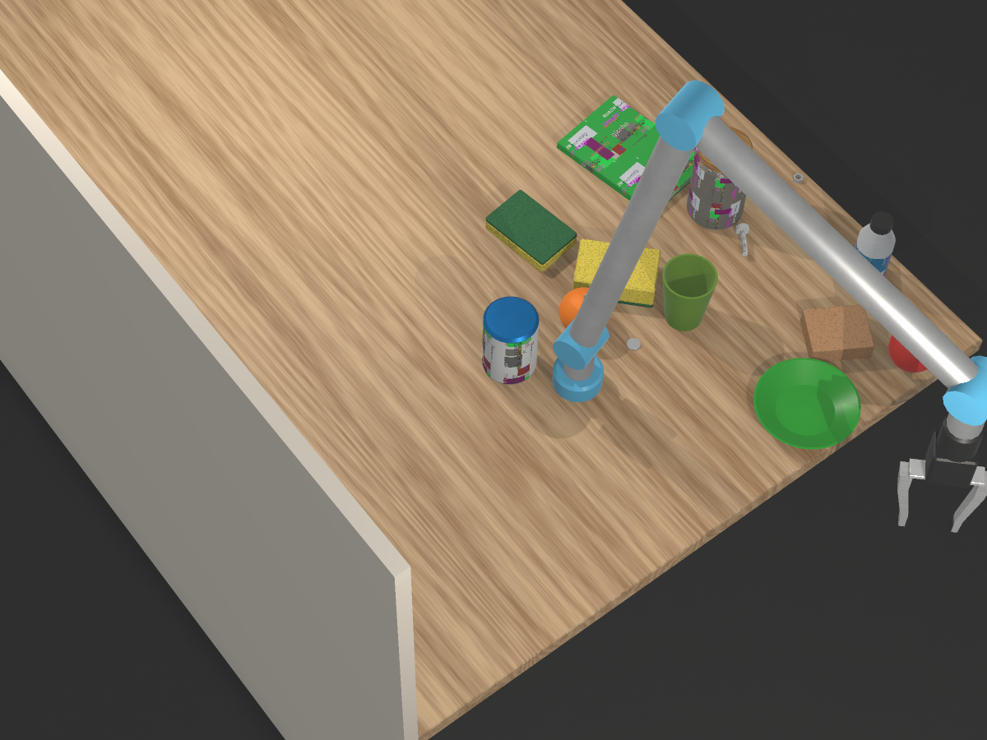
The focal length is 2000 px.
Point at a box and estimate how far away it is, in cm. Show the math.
Position in the image: (837, 333)
Endpoints: (803, 336), (869, 330)
Size in the image = √((869 − 803)² + (336 − 330)²) = 66 px
Actual size ≈ 9.2 cm
Distance from the camera = focal length × actual size / size in the image = 2000 × 9.2 / 66 = 278.8 cm
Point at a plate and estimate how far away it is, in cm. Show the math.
Position in the image: (807, 403)
Endpoints: (759, 379), (854, 427)
Size in the image = √((854 − 759)² + (427 − 379)²) = 106 px
Actual size ≈ 14.1 cm
Distance from the camera = focal length × actual size / size in the image = 2000 × 14.1 / 106 = 266.0 cm
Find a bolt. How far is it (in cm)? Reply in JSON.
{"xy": [743, 233], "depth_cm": 282.4}
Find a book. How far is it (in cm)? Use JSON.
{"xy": [617, 146], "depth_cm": 290.5}
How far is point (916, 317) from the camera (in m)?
2.138
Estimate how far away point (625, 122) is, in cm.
292.9
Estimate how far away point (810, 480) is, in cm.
332.8
